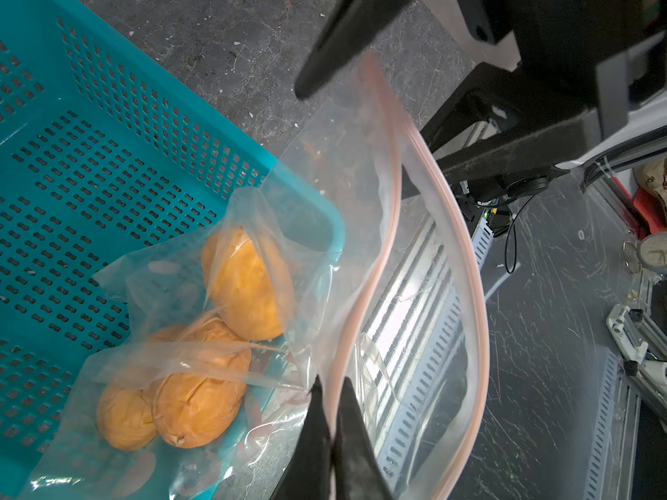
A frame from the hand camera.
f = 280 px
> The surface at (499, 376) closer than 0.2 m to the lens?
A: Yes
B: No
B
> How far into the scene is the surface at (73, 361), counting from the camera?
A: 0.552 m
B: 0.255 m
B
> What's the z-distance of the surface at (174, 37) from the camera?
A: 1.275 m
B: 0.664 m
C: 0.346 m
C
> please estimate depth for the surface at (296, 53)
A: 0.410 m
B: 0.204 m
A
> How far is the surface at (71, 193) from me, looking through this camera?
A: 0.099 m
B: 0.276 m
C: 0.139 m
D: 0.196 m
B
